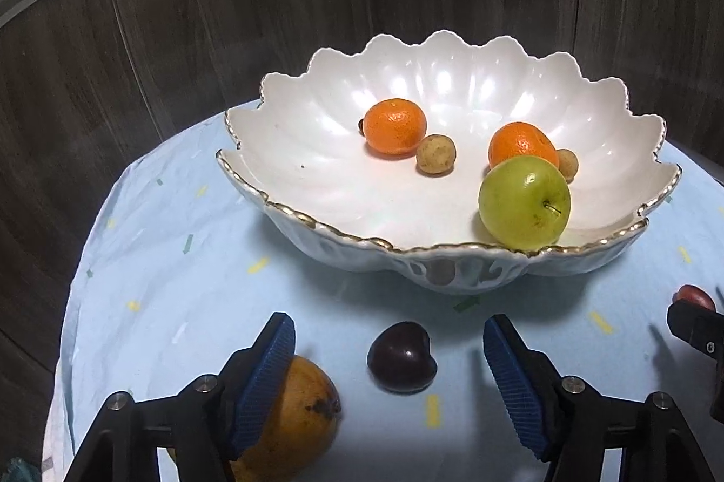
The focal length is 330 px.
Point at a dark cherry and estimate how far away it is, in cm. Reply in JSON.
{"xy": [400, 362], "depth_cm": 12.1}
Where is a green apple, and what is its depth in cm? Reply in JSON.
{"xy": [524, 201], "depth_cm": 14.3}
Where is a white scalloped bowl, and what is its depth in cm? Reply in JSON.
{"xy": [306, 168], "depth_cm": 22.7}
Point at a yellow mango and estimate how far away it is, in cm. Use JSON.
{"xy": [292, 427], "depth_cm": 9.3}
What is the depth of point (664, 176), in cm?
12.0
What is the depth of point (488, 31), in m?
0.441
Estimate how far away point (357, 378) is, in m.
0.134
